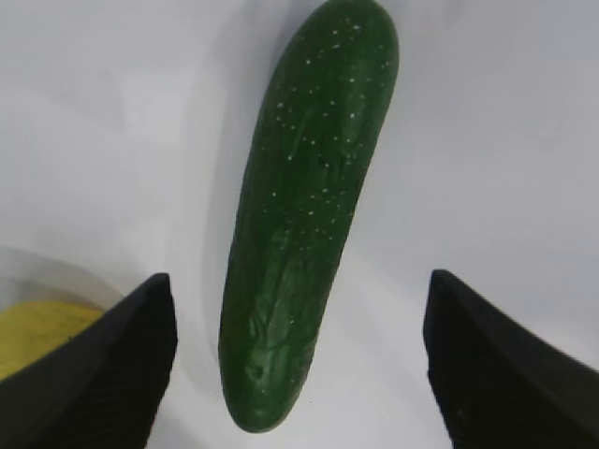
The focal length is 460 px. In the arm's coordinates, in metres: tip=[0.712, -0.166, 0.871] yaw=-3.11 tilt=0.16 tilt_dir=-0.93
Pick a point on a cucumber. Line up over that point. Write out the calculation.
Cucumber: at (309, 225)
Going straight down, the gripper lands at: (305, 249)
Gap right in the picture ≈ 0.001 m
Gap up in the picture ≈ 0.008 m
Picture right, in the arm's axes = (cos(yaw), sin(yaw)) = (cos(-3.11), sin(-3.11)) = (-1.000, -0.032)
Picture up, in the arm's axes = (-sin(yaw), cos(yaw)) = (0.032, -1.000)
Move = gap right * picture right + gap up * picture up = 0.001 * (-1.000, -0.032) + 0.008 * (0.032, -1.000) = (-0.001, -0.008) m
New position = tip + move = (0.712, -0.166) + (-0.001, -0.008) = (0.711, -0.174) m
Length of the move = sqrt((-0.001)^2 + (-0.008)^2) = 0.008 m
Lined up already (within 0.02 m)? 0.008 < 0.02, so yes
